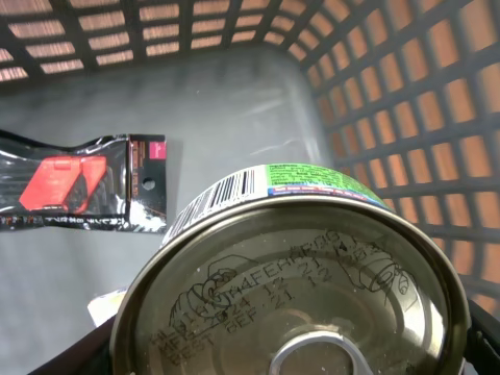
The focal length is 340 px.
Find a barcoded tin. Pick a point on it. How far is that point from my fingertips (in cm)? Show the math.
Where the fingertips would meet: pixel (297, 307), depth ≈ 9.5 cm
Barcoded tin: pixel (294, 284), depth ≈ 7.0 cm
Ahead = object depth − fingertip depth = 7.0 − 9.5 = -2.5 cm
Right of the fingertips ≈ 0.0 cm
Down from the fingertips ≈ -1.4 cm
Distance = √(ahead² + right² + down²) = √((-2.5)² + 0.0² + (-1.4)²) = 2.9 cm
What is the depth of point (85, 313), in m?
0.264
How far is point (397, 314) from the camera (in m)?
0.073
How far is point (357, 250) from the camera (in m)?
0.070
